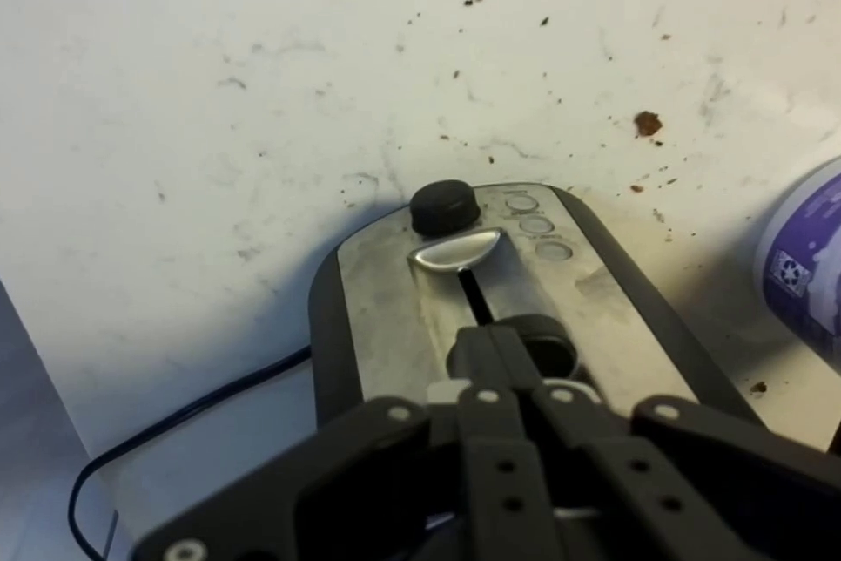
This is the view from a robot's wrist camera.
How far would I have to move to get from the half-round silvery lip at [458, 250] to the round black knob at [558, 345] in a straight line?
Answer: ~0.082 m
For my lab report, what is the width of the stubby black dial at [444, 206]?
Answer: I'd estimate 0.027 m.
